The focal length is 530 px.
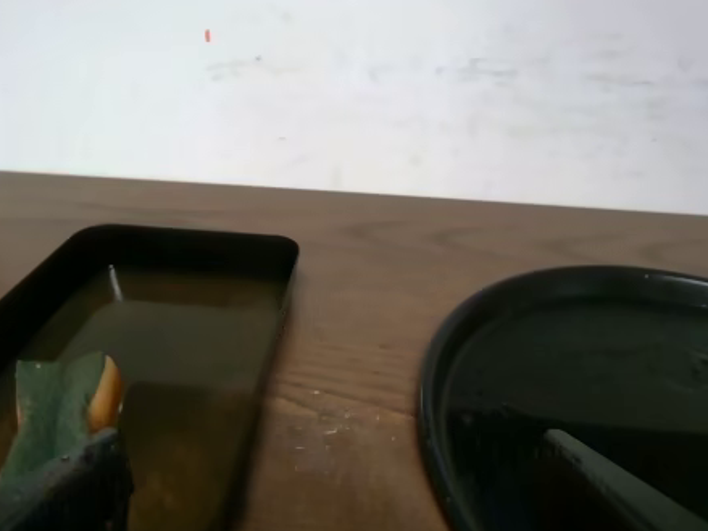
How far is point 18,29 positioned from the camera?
54.2 cm

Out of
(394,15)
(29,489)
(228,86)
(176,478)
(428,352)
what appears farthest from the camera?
(228,86)

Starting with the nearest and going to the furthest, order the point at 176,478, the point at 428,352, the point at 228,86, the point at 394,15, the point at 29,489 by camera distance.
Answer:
the point at 29,489 < the point at 176,478 < the point at 428,352 < the point at 394,15 < the point at 228,86

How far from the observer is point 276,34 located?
525 mm

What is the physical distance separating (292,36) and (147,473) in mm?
428

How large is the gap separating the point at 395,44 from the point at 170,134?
0.885 ft

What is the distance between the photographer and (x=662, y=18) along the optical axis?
500 millimetres

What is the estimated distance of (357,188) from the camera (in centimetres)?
60.8

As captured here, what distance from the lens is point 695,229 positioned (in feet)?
1.848

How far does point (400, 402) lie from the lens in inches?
13.00

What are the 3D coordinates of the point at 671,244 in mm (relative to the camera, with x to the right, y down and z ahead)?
(318, -21, 535)

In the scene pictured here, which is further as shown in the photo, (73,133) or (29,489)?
(73,133)

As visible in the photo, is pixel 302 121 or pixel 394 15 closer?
pixel 394 15

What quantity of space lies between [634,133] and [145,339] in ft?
1.692

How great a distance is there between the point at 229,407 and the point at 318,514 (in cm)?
8.8

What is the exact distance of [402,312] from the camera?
1.358 feet

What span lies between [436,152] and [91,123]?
15.53 inches

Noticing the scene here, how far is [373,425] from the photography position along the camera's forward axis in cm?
31.3

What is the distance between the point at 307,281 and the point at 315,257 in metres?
0.042

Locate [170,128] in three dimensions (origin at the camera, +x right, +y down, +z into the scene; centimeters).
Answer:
(-20.9, -15.5, 58.6)

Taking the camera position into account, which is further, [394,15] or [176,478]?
[394,15]

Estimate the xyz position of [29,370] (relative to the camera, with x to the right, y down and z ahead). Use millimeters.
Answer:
(-185, 60, 288)

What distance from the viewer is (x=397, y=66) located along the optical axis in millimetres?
533
